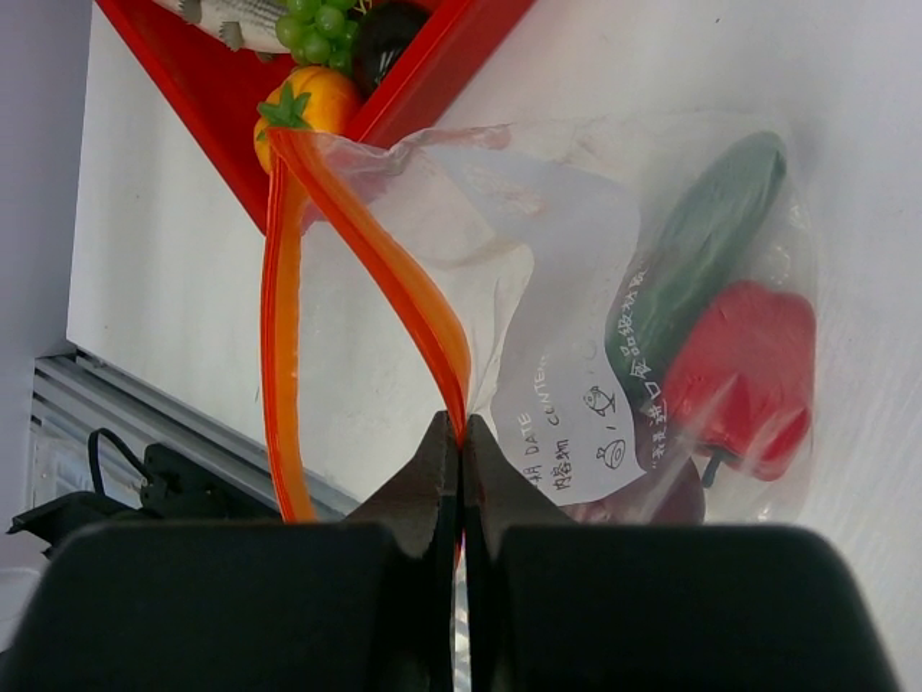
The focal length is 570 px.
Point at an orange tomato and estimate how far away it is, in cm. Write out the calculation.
Pixel: (319, 100)
Edges: (254, 135), (352, 83)
Apparent size = sqrt((352 - 254)**2 + (135 - 83)**2) = 111 px
True size ~ 7.3 cm
Distance from the camera = focal length * true size / apparent size = 570 * 7.3 / 111 = 37.5 cm
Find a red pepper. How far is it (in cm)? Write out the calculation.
Pixel: (738, 388)
Edges: (735, 467), (742, 281)
Apparent size = sqrt((742 - 735)**2 + (467 - 281)**2) = 186 px
True size ~ 10.2 cm
Distance from the camera = focal length * true size / apparent size = 570 * 10.2 / 186 = 31.3 cm
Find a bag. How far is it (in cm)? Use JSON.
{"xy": [651, 381], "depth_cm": 29.6}
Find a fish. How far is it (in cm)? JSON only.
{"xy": [238, 22], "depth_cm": 40.2}
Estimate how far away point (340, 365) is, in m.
0.44
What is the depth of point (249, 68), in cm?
43.0
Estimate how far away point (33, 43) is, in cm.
53.2
